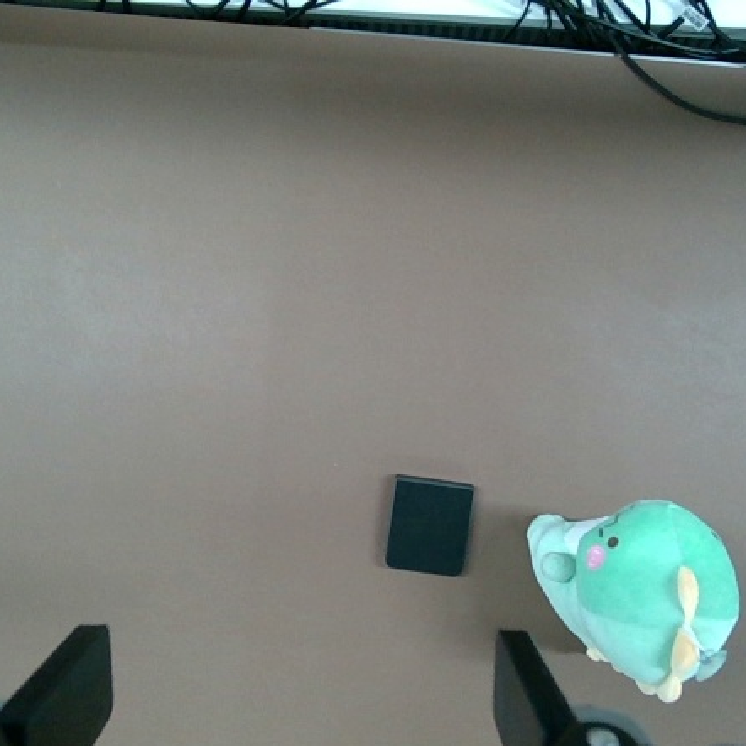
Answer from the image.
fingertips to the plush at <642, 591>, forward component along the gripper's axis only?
Approx. 249 mm.
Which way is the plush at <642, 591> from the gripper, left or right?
Right, that's it.
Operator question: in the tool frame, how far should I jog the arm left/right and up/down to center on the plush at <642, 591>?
Go 202 mm to the right and 90 mm down.
